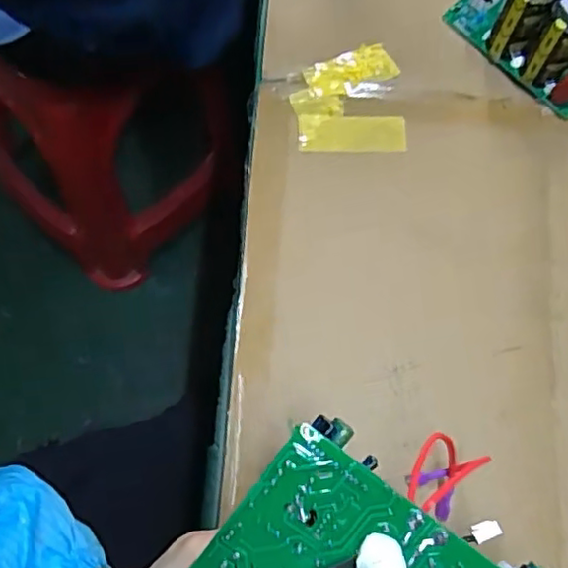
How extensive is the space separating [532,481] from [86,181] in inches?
32.34

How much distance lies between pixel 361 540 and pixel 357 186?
264mm

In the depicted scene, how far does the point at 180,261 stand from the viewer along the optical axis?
115.2cm

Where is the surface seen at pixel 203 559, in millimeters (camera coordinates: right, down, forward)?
(-34, 117, 253)

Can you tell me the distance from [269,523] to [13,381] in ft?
3.524

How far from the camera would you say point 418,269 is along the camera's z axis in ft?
1.412

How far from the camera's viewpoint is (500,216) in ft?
1.459

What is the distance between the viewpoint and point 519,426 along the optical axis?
387mm

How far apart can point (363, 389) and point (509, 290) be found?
0.387 feet

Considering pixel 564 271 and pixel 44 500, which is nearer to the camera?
pixel 44 500

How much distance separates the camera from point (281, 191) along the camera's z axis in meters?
0.450

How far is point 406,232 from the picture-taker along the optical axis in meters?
0.441

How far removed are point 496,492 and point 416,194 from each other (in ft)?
0.666

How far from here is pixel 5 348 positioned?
119.2 cm

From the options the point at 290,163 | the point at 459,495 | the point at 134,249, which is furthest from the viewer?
the point at 134,249

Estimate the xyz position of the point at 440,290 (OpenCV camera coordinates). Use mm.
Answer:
(101, 7, 424)

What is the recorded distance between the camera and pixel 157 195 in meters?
1.021

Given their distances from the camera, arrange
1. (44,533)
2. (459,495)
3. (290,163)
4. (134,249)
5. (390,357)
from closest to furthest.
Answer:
(44,533), (459,495), (390,357), (290,163), (134,249)

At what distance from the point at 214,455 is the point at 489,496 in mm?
166

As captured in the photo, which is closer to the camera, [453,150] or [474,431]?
[474,431]

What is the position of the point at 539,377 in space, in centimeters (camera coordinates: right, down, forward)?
(16.1, 6.1, 40.3)

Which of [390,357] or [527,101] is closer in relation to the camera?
[390,357]

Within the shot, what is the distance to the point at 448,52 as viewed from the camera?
511mm
